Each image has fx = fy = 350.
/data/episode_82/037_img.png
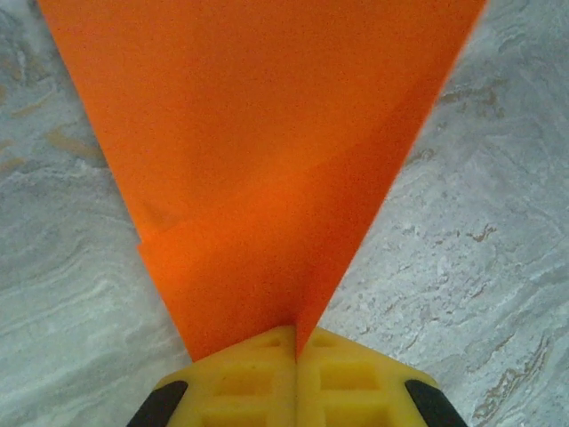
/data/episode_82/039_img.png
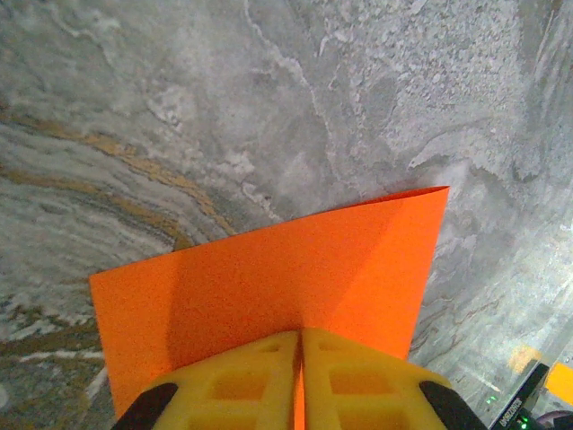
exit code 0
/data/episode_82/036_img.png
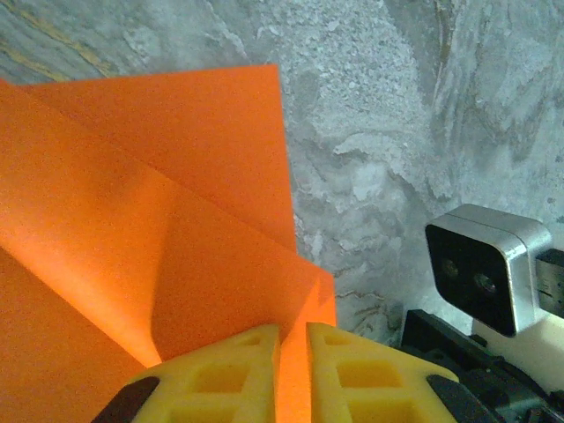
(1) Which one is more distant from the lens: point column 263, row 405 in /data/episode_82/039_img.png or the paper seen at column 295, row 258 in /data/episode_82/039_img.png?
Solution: the paper seen at column 295, row 258 in /data/episode_82/039_img.png
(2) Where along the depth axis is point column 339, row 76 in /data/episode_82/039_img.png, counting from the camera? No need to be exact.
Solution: Maybe 0.07 meters.
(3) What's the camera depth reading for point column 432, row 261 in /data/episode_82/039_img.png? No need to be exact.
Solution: Estimated at 0.13 meters.
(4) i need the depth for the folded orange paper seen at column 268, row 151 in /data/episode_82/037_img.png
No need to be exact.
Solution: That's 0.09 meters.
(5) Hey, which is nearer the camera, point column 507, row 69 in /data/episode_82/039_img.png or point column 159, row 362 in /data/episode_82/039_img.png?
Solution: Should be point column 159, row 362 in /data/episode_82/039_img.png.
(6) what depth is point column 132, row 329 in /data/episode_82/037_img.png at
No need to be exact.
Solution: It's 0.08 meters away.
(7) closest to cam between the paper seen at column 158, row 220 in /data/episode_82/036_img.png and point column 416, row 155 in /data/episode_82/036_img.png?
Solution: Looks like the paper seen at column 158, row 220 in /data/episode_82/036_img.png.
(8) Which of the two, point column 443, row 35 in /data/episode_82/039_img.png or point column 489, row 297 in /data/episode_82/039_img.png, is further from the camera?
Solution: Point column 489, row 297 in /data/episode_82/039_img.png is farther.
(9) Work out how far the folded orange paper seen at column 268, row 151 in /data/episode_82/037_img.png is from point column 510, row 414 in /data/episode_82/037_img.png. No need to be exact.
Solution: Somewhere around 0.15 meters.
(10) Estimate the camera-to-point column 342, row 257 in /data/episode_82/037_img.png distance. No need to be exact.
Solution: Its depth is about 0.10 meters.
